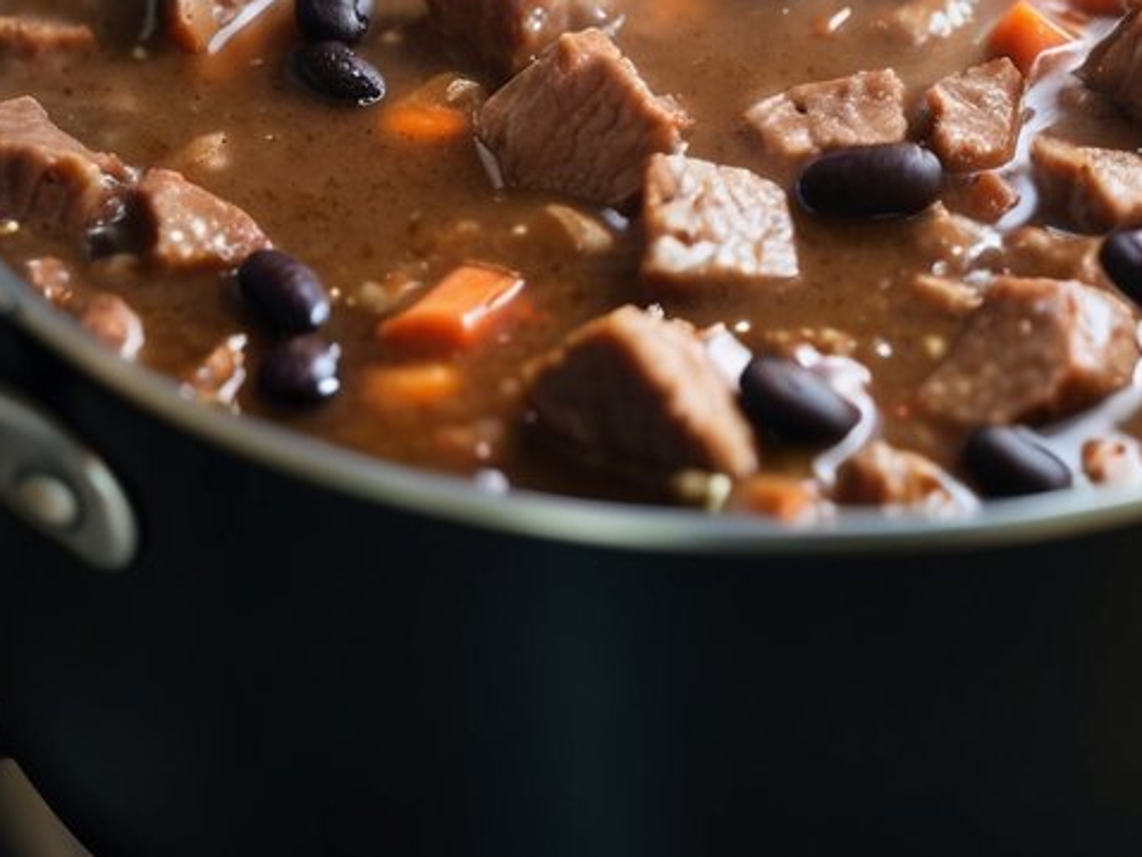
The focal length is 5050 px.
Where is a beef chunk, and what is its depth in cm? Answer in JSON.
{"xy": [641, 399], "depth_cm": 62.6}
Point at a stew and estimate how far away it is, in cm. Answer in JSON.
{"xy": [770, 118], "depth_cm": 69.1}
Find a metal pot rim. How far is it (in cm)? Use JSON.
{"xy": [655, 519], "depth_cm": 54.8}
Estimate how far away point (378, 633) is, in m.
0.572
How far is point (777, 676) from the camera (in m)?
0.565
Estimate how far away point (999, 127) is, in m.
0.691
